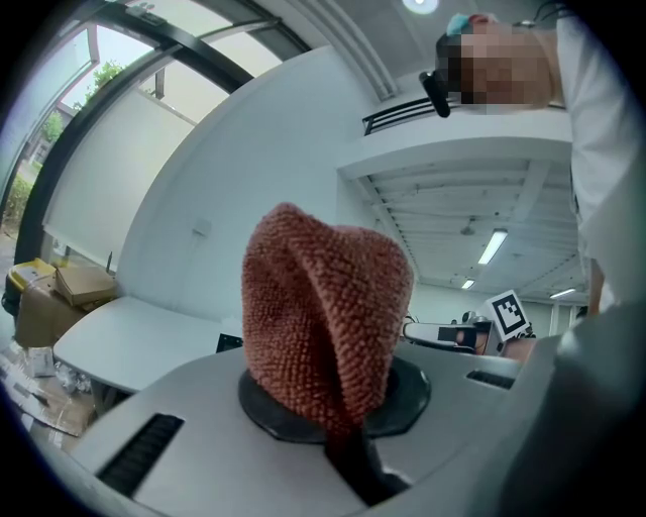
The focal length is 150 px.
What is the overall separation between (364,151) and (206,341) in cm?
194.7

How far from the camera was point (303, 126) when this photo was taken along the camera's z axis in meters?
1.175

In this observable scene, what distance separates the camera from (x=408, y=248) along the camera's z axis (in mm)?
3533

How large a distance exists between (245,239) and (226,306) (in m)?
0.461

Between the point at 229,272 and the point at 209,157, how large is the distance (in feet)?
2.436

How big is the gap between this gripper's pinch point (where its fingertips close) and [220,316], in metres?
1.051

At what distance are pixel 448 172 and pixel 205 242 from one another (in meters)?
2.377

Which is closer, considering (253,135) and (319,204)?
(253,135)

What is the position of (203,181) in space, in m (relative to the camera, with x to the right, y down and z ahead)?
(-0.722, -0.452, 0.711)

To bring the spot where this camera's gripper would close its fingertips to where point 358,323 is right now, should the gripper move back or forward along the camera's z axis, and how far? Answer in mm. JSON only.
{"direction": "back", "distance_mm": 60}

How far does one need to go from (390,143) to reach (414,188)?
0.841 metres

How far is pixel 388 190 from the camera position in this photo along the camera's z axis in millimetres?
2019

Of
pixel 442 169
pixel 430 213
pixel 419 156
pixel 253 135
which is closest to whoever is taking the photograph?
pixel 253 135

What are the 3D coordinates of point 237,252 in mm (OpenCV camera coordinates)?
(-572, -28, 923)

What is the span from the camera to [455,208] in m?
1.765

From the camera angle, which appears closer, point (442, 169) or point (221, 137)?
point (221, 137)

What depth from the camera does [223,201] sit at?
2.690 feet

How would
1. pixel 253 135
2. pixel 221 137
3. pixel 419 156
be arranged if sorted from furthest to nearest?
pixel 419 156 → pixel 253 135 → pixel 221 137

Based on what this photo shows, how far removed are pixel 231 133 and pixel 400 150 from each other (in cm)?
135.8

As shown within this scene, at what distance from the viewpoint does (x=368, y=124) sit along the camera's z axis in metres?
1.834

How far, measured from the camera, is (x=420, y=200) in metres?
1.939

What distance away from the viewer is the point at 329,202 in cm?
154.0

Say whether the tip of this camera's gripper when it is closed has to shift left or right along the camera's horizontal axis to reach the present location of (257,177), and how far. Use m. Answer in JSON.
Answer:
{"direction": "left", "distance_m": 0.484}

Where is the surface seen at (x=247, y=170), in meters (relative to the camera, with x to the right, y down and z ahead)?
(-0.529, -0.598, 0.900)

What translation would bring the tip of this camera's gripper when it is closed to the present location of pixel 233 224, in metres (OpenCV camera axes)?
(-0.595, -0.263, 0.777)

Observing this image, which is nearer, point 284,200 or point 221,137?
point 221,137

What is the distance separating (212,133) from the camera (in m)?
0.678
